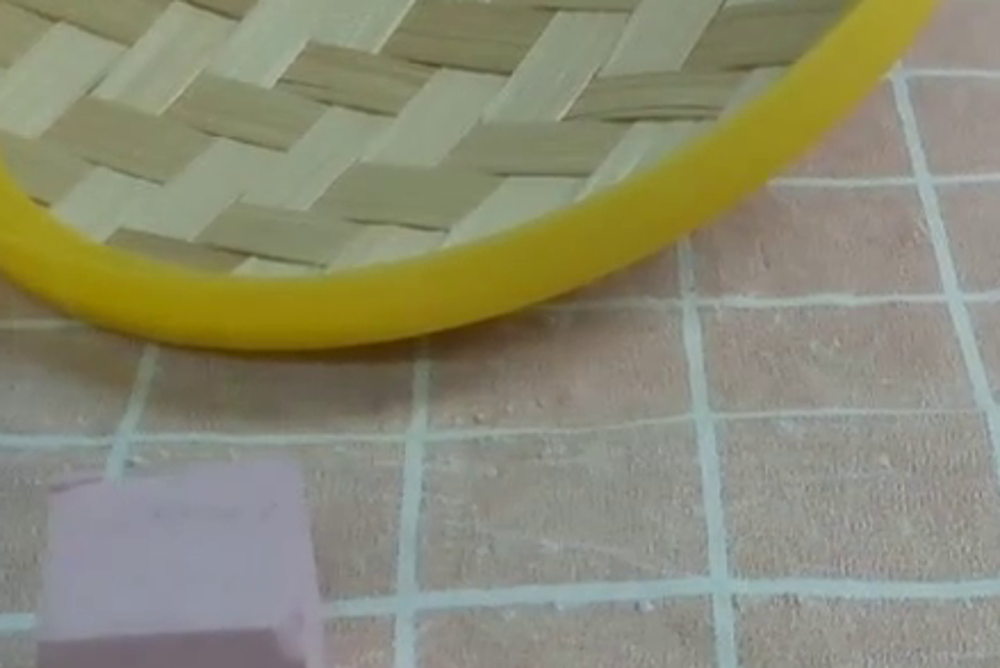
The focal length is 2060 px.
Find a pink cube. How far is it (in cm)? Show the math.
Position in the image: (178, 552)
Edge pixels: (38, 655), (322, 632)
Apparent size = √((322 − 38)² + (655 − 632)²) = 285 px
Real size ≈ 3.6 cm
Depth = focal length × real size / apparent size = 2060 × 3.6 / 285 = 26.0 cm
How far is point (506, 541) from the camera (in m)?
0.33
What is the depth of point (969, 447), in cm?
34.1
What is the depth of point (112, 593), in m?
0.27
